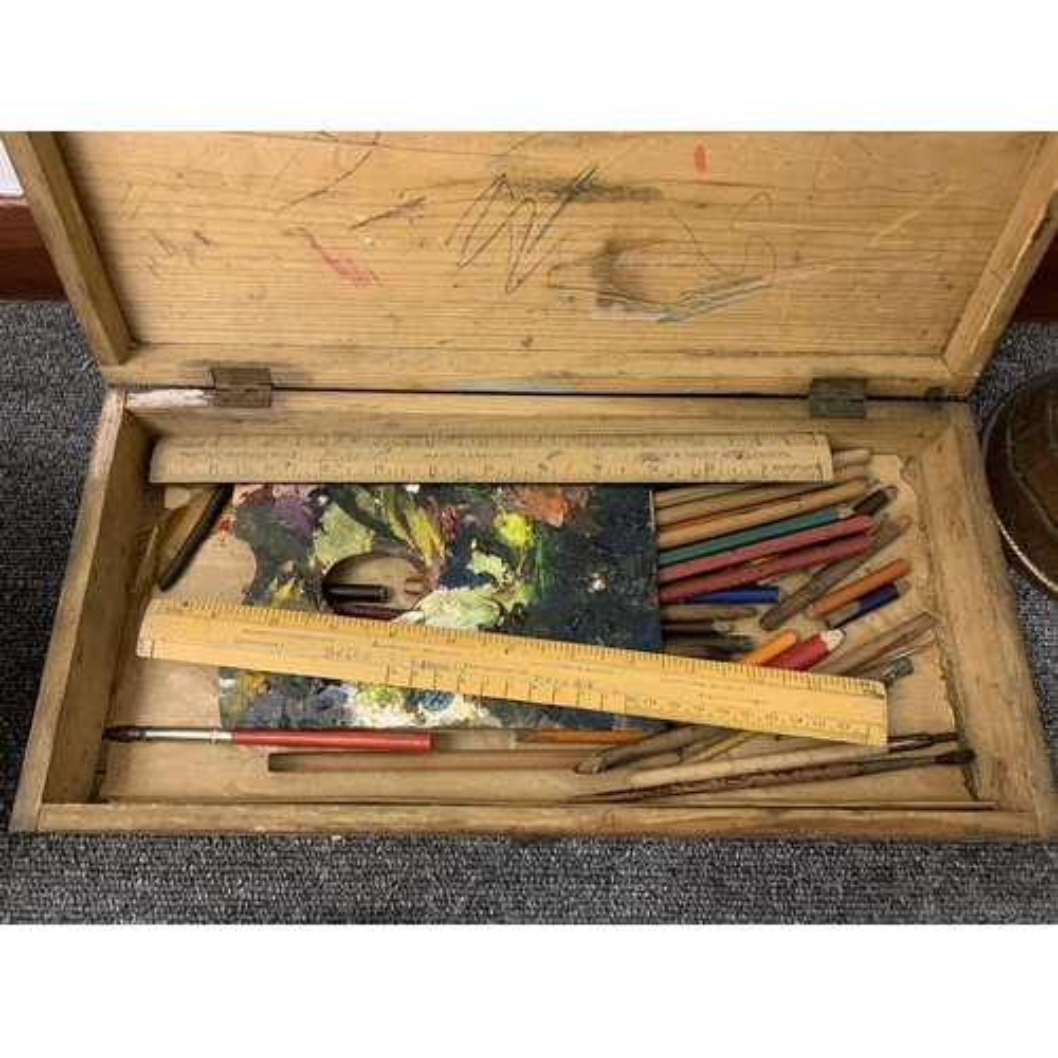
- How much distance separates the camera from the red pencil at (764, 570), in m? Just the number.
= 0.60
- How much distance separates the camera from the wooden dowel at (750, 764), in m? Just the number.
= 0.56
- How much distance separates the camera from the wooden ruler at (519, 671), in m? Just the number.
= 0.55
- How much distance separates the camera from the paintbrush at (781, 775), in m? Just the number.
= 0.56
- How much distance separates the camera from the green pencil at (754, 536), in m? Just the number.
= 0.60
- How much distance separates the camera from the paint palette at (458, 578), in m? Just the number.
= 0.59
